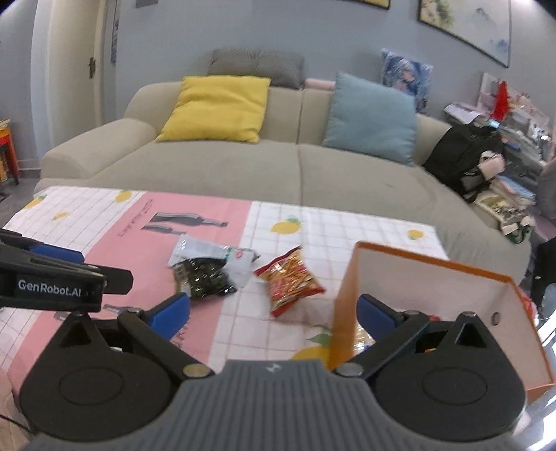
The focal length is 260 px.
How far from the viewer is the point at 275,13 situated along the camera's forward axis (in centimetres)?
104.0

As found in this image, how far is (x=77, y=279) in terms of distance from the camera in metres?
0.097

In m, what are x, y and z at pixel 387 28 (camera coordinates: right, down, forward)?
(0.633, -1.155, 1.014)

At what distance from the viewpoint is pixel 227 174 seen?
2.473 ft

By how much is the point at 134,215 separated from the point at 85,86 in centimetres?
272.4

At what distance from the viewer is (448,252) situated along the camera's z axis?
698 mm

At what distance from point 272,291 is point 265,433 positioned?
329mm

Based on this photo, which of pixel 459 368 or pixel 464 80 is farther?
pixel 464 80

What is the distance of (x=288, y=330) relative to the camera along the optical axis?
336mm

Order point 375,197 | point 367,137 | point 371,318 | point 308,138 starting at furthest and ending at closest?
point 308,138
point 367,137
point 375,197
point 371,318

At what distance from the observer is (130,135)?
1.015m

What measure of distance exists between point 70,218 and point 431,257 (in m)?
0.743

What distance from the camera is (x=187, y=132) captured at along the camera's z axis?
980 millimetres

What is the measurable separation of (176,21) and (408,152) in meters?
1.476

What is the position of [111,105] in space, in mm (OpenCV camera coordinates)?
(-1797, -1412, 2205)

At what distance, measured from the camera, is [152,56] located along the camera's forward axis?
1.179m

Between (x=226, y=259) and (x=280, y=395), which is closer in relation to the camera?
(x=280, y=395)

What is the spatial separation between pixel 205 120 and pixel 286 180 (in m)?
0.492

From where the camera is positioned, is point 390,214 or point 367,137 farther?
point 367,137

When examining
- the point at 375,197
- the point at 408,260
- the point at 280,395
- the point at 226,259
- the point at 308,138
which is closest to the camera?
the point at 280,395

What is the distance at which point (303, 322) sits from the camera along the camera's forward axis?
349mm

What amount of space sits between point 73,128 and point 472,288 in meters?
3.145

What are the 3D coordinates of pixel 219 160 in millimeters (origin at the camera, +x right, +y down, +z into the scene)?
(-180, -239, 818)
